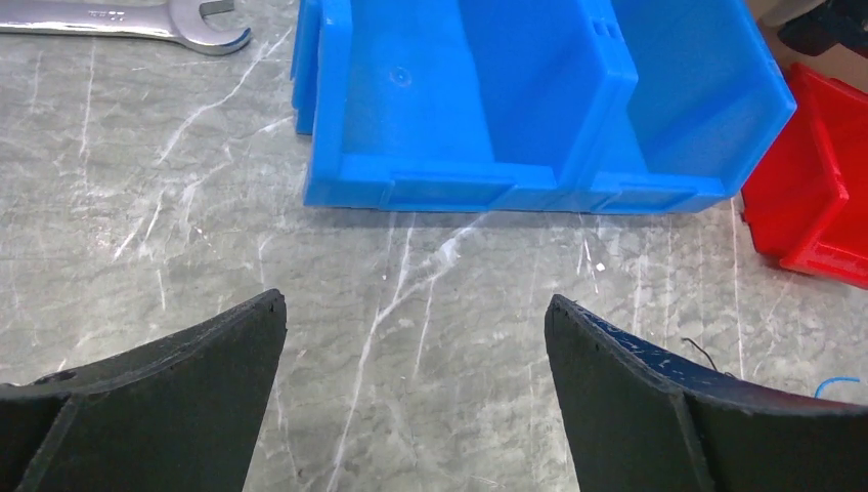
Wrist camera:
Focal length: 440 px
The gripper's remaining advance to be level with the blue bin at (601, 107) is 12.5cm.
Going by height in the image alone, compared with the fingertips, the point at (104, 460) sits lower.
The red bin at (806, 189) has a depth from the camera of 36.2cm.
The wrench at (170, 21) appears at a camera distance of 26.2cm.
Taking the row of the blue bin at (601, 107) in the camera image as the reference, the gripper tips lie below it.
